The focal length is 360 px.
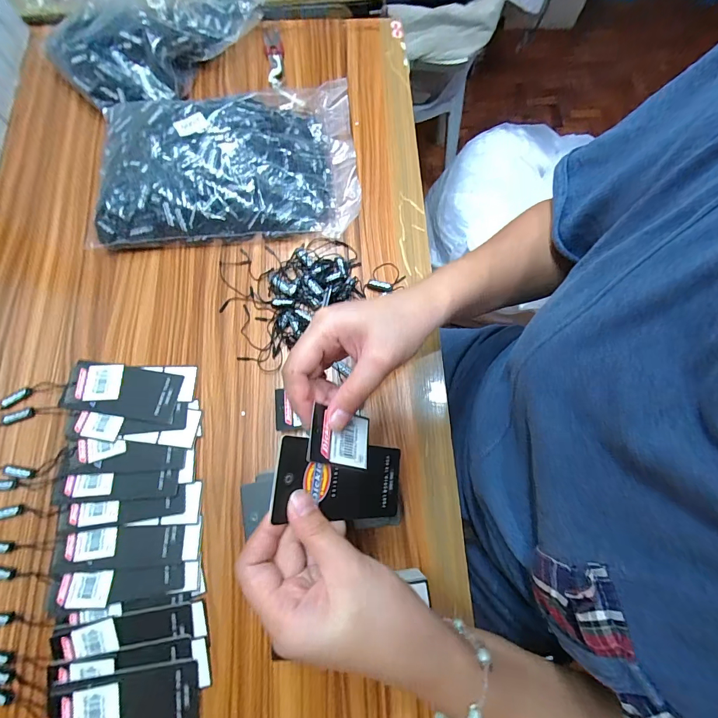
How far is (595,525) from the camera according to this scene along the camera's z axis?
0.625ft

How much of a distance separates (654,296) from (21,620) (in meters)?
0.503

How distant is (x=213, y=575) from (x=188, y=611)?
3.0 cm

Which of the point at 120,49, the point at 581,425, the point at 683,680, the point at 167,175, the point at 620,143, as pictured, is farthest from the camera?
the point at 120,49

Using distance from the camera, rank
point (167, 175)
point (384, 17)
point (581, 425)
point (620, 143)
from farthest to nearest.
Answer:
point (384, 17) → point (167, 175) → point (620, 143) → point (581, 425)

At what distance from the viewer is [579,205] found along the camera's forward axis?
0.278 meters

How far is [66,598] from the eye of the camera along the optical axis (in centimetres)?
29.6

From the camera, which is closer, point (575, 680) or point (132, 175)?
point (575, 680)

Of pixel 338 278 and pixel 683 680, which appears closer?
pixel 683 680

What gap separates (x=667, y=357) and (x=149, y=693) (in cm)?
42.0

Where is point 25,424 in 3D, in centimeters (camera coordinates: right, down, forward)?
(-31.4, 6.2, 33.9)

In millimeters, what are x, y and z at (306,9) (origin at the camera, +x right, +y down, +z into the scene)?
(-72, -481, 495)

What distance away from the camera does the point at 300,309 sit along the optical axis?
0.363 meters

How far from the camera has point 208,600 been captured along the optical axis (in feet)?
0.988

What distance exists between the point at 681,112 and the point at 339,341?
23.6 centimetres

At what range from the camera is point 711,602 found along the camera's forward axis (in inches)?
5.62

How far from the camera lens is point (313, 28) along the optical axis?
0.489 m

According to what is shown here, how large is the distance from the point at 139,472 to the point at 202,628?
14.1 cm

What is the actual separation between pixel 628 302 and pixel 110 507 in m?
0.415

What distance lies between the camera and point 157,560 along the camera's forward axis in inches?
12.00

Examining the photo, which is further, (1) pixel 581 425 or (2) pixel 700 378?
(1) pixel 581 425

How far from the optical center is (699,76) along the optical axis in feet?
0.657

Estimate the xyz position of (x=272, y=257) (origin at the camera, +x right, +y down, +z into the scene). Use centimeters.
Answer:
(-9.6, -11.3, 39.9)
